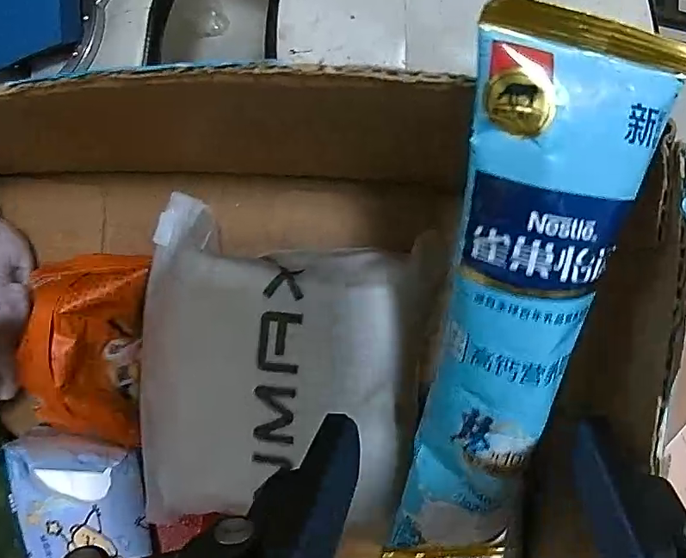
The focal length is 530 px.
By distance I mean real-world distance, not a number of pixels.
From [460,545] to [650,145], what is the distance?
0.417ft

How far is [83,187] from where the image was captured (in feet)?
0.75

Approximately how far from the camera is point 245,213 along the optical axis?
0.697 ft

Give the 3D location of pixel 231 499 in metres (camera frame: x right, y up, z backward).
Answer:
(-0.038, -0.068, -0.157)

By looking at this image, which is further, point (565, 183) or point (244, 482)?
point (244, 482)

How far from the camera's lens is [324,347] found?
0.15 meters

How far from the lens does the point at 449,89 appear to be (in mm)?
99

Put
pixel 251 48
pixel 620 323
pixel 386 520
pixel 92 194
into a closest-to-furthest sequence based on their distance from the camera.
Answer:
1. pixel 620 323
2. pixel 386 520
3. pixel 92 194
4. pixel 251 48

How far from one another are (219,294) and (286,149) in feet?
0.16

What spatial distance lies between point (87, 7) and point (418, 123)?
2.059 ft

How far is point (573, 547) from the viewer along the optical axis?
0.426 feet

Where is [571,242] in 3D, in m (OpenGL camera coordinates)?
(0.041, 0.007, -0.090)

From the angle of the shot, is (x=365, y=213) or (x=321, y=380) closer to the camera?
(x=321, y=380)

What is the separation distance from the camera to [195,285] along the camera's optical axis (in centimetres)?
16.3

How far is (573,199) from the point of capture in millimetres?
87

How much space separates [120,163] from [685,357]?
251 millimetres

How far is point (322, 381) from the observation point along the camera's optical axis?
15.2 centimetres

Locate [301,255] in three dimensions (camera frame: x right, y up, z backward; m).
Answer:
(-0.013, 0.007, -0.168)

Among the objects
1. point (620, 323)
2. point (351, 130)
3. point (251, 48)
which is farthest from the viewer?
point (251, 48)

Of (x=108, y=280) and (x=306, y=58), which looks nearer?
(x=108, y=280)

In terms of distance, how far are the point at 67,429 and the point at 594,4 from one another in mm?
575

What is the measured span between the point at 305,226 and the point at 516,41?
0.446 feet

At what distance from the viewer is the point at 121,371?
0.20m
